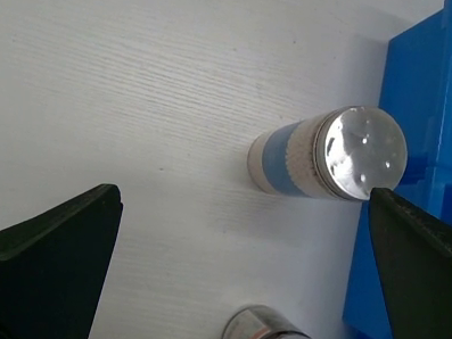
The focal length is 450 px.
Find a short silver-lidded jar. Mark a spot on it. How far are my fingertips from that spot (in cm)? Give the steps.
Where the fingertips would meet: at (241, 196), depth ≈ 14.9 cm
Short silver-lidded jar: at (346, 153), depth ≈ 26.2 cm
Forward = object depth - fingertip depth = 26.2 - 14.9 = 11.3 cm
Right of the fingertips ≈ 5.7 cm
Down from the fingertips ≈ -1.3 cm
Straight-line distance = √(forward² + right² + down²) = √(11.3² + 5.7² + (-1.3)²) = 12.7 cm
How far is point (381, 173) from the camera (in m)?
0.267
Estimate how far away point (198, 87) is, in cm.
38.9
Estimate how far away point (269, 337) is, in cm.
31.5
